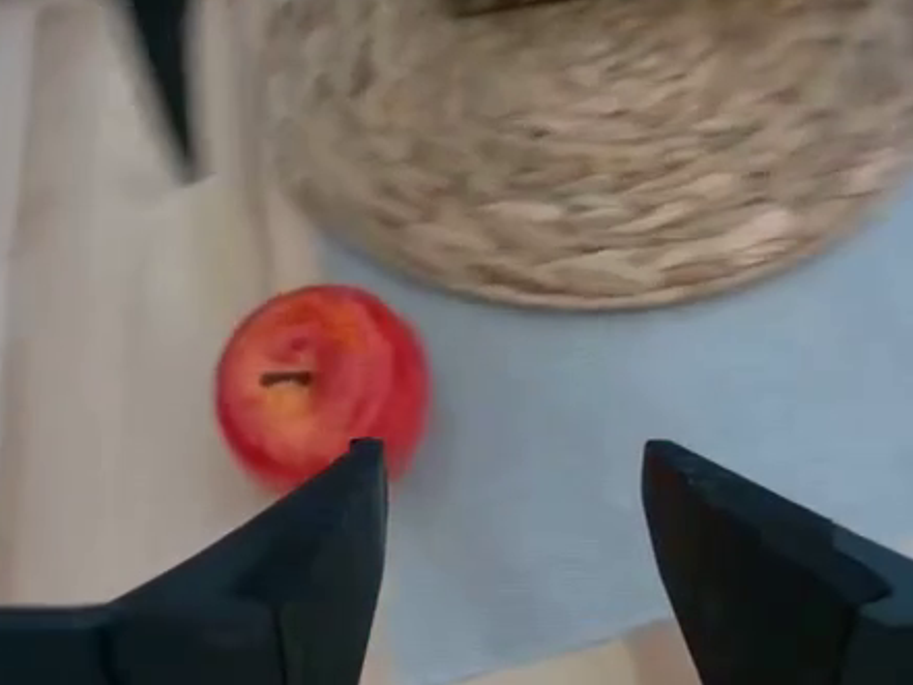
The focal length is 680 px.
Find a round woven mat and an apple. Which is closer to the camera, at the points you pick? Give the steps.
Round woven mat: pixel (611, 139), depth: about 33.6 cm
Apple: pixel (324, 379), depth: about 23.3 cm
Compare the depths: 23.3 < 33.6
Closer: apple
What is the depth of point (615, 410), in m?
0.285
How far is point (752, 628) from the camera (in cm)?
7.5
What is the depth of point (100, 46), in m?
0.424
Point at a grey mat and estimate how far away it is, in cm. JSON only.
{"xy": [839, 390], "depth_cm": 28.0}
